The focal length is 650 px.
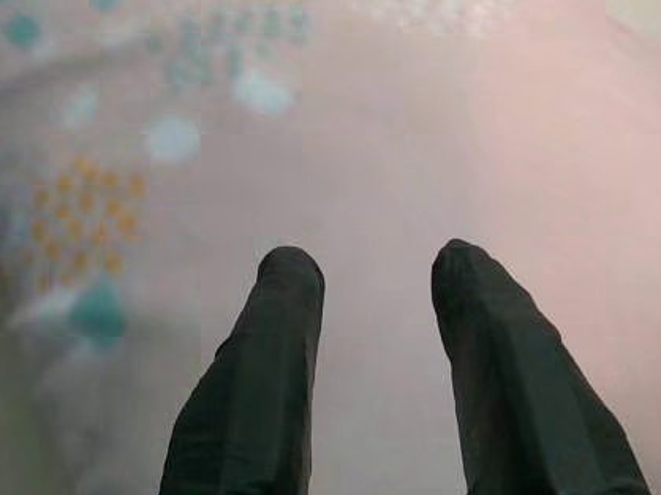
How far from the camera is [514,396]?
0.07 meters

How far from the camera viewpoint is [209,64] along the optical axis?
0.28 m

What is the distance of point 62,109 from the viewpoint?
287mm

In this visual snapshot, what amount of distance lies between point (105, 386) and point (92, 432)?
16mm

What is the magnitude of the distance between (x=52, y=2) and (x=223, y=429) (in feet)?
1.02

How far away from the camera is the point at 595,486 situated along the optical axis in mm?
62

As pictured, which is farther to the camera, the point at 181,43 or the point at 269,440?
the point at 181,43

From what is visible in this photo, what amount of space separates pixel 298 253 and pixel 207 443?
4.7cm

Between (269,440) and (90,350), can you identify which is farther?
(90,350)

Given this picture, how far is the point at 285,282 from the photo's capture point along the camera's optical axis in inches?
3.74

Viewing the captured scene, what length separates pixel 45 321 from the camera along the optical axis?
25.5cm

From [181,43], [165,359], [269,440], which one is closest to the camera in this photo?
[269,440]

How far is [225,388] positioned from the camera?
0.07 metres

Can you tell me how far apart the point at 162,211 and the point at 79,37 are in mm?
110

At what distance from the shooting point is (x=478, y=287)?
0.289 ft

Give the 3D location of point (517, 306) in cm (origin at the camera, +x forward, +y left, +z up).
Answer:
(8.3, -2.4, -0.7)

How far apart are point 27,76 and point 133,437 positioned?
0.612ft

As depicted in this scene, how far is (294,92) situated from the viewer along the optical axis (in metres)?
0.26

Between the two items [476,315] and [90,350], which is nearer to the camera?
[476,315]

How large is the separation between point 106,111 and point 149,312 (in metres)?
0.10

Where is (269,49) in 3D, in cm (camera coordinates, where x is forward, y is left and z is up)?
(27.2, 2.6, 8.5)

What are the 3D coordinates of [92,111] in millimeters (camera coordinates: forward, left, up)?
(282, 106, 61)

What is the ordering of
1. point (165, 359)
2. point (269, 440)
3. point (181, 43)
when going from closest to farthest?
point (269, 440) → point (165, 359) → point (181, 43)
